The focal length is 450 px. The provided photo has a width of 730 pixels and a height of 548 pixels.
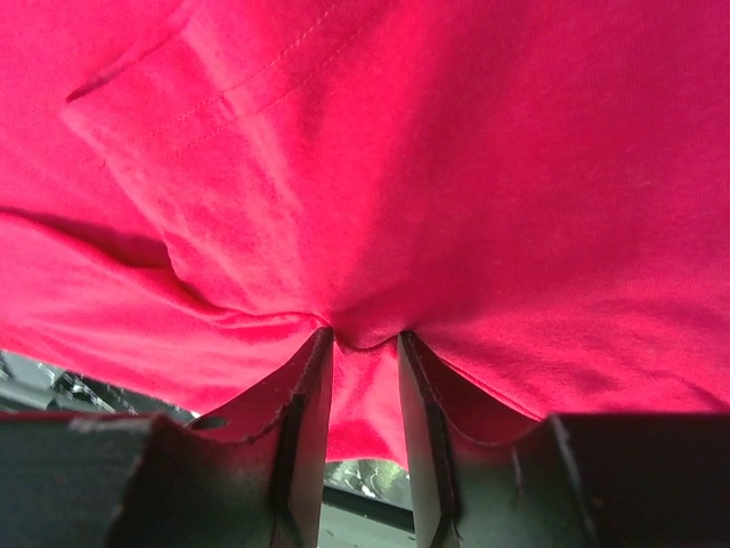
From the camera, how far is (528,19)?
3.21 inches

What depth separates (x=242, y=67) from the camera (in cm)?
10.6

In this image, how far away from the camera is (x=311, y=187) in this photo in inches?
4.80

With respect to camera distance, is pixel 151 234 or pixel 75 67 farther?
pixel 151 234

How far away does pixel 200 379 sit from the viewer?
23.8 cm

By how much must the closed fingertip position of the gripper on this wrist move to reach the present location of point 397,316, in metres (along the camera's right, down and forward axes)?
(0.011, -0.007, -0.006)

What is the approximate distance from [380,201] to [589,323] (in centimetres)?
6.6

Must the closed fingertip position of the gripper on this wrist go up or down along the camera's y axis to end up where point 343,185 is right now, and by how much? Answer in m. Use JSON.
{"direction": "up", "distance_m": 0.044}

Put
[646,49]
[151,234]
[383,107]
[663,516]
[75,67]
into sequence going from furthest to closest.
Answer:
[151,234]
[75,67]
[383,107]
[646,49]
[663,516]

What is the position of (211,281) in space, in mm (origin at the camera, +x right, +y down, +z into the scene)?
(-59, 1, 166)

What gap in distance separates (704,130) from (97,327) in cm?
24.6

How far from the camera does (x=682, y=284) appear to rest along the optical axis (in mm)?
105

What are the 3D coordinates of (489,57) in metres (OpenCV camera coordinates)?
(0.024, -0.044, 0.088)

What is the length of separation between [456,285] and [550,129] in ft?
0.163

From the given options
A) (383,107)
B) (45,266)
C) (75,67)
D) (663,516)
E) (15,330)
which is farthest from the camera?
(15,330)

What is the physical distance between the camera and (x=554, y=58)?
85 mm

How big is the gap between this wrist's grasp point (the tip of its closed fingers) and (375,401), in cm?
4.5

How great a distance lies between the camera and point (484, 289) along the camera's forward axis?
4.93 inches

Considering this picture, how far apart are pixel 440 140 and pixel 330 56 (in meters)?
0.031

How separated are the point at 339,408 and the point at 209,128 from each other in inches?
4.76

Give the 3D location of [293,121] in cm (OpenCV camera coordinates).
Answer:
(-1.9, -3.9, 11.0)

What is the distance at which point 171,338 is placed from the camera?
202 mm

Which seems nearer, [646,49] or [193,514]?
[193,514]

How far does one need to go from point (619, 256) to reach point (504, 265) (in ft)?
0.089

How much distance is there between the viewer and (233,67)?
108 mm

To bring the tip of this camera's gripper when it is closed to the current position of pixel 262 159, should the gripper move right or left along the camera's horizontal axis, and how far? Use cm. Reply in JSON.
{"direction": "left", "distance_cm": 2.8}

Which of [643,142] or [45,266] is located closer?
[643,142]
